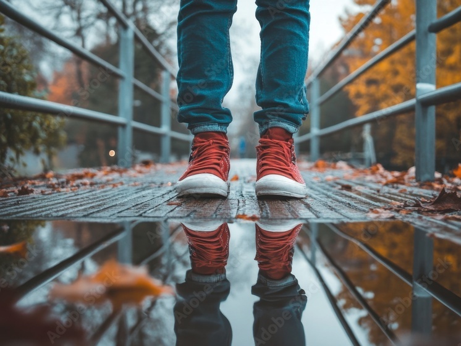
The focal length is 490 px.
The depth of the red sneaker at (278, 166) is 0.984 m.
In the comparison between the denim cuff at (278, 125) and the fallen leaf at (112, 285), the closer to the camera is the fallen leaf.
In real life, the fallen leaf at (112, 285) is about 0.117 m long.
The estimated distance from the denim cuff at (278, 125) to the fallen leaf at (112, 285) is 0.633 m.
